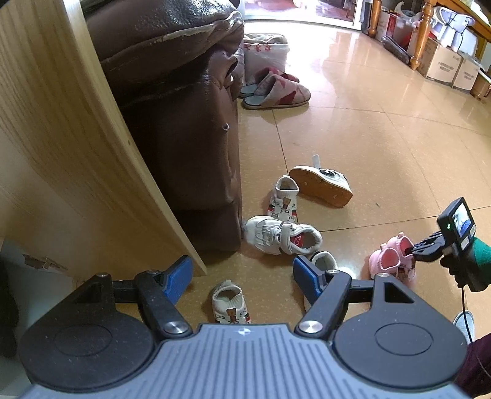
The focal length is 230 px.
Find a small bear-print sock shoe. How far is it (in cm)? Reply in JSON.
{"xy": [230, 304], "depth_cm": 39.9}
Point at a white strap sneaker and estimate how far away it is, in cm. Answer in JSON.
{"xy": [282, 235], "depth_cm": 42.2}
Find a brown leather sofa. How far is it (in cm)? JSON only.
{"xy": [184, 123], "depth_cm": 16.9}
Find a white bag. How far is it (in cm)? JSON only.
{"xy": [265, 52], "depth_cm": 72.7}
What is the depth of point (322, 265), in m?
0.413
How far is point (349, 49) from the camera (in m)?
1.152
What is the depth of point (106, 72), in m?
0.097
